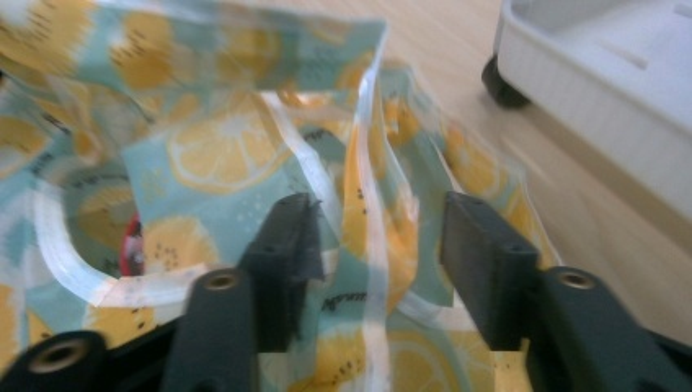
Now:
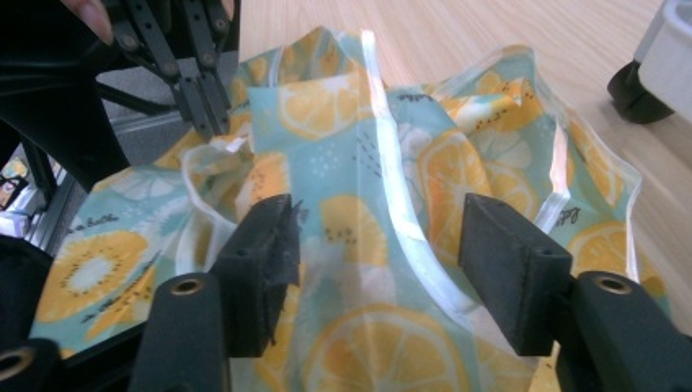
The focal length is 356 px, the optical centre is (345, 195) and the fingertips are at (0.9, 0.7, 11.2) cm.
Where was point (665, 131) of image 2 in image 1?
[534, 114]
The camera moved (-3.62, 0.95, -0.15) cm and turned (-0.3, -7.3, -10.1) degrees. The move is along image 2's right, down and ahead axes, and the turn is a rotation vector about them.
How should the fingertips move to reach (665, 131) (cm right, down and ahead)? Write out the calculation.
In image 1: (534, 114)
Lens distortion: small
Corrected for the turn = (534, 114) rotated by (0.3, 7.3, 10.1) degrees = (610, 147)
Disparity in x = 610 - 665 = -55 px
Pixels from centre = 610 - 345 = 265 px
Depth = (focal length · move right - pixels from centre · move ahead) / disparity = (356 · (-3.62) - 265 · (-0.15)) / (-55) = (-1288.72 - (-39.75)) / (-55) = -1248.97 / (-55) = 22.7 cm
Right of the camera ≈ 20.6 cm
Down from the camera ≈ -4.1 cm
Offset = (right, down, depth) - fingertips = (20.6, -4.1, 22.7) - (0.9, 0.7, 11.2) = (19.7, -4.8, 11.5) cm
Between the fingers? no
